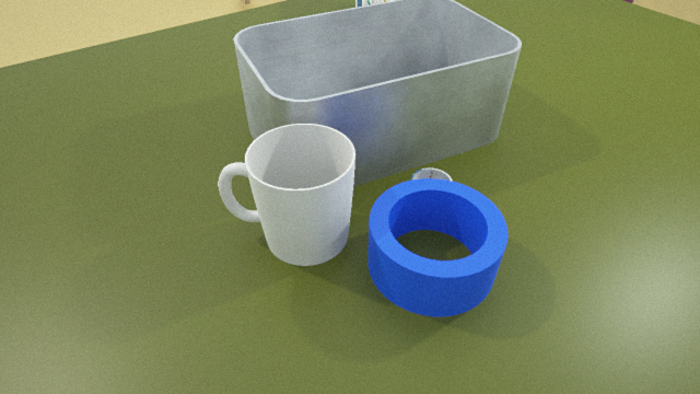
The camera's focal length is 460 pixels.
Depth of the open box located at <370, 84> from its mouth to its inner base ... 103 millimeters
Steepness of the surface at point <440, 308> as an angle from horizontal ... 90 degrees
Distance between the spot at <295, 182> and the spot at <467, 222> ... 155 millimeters
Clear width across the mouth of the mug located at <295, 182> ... 81 millimeters
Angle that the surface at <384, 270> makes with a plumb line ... 0 degrees
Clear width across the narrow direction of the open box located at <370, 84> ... 162 millimeters
